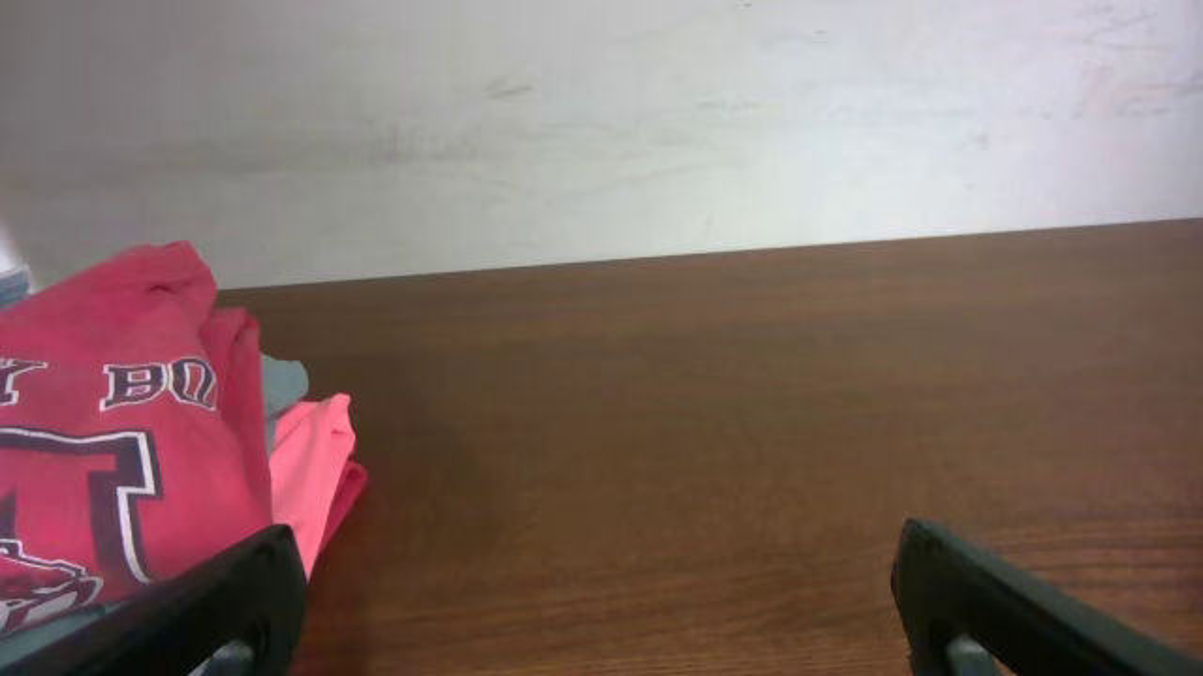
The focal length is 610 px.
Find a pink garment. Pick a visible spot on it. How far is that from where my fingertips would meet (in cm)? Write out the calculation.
Where the fingertips would meet: pixel (597, 554), depth ≈ 9.5 cm
Pink garment: pixel (312, 460), depth ≈ 32.5 cm
Forward = object depth - fingertip depth = 32.5 - 9.5 = 23.0 cm
Right of the fingertips ≈ -15.4 cm
Down from the fingertips ≈ 3.2 cm
Total distance = √(forward² + right² + down²) = √(23.0² + (-15.4)² + 3.2²) = 27.9 cm
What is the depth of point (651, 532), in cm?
31.5
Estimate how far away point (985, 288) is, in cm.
52.9
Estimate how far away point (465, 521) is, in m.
0.328
